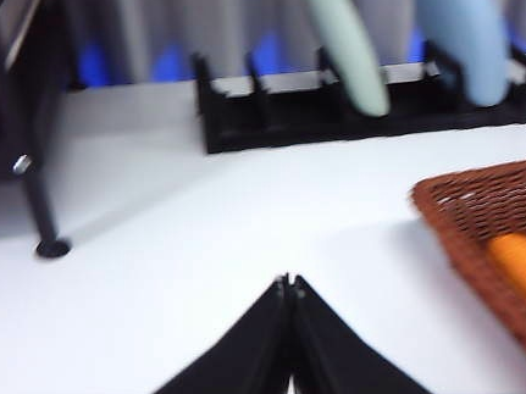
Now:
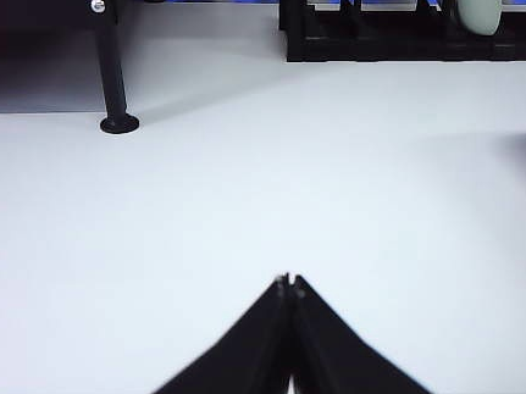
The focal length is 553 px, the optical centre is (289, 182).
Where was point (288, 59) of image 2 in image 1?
[208, 151]
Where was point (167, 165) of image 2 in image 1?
[100, 291]
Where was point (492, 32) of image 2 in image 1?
[383, 114]
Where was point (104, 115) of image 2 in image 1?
[38, 239]
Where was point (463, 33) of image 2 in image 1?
[358, 117]
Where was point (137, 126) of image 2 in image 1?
[70, 248]
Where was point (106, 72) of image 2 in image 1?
[36, 211]
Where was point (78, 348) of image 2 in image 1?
out of view
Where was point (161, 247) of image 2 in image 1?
[99, 385]
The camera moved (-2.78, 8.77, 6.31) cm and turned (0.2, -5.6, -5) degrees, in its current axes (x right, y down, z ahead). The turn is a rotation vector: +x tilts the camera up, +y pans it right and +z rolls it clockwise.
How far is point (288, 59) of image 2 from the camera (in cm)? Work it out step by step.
Match in image 1: (208, 151)
Lens distortion: small
With the camera's turn undone = (208, 151) rotated by (-0.2, 5.6, 5) degrees = (265, 149)
Disparity in y = 149 - 59 = 90 px
Pixels from centre = 149 - 182 = -33 px
Depth = (focal length * move down - pixels from centre * move ahead) / disparity = (553 * 8.77 - (-33) * 6.31) / 90 = (4849.81 - (-208.23)) / 90 = 5058.04 / 90 = 56.2 cm
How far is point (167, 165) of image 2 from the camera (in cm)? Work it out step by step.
Match in image 1: (100, 291)
Lens distortion: small
With the camera's turn undone = (100, 291) rotated by (-0.2, 5.6, 5) degrees = (150, 276)
Disparity in y = 276 - 165 = 111 px
Pixels from centre = 276 - 182 = 94 px
Depth = (focal length * move down - pixels from centre * move ahead) / disparity = (553 * 8.77 - 94 * 6.31) / 111 = (4849.81 - 593.14) / 111 = 4256.67 / 111 = 38.3 cm
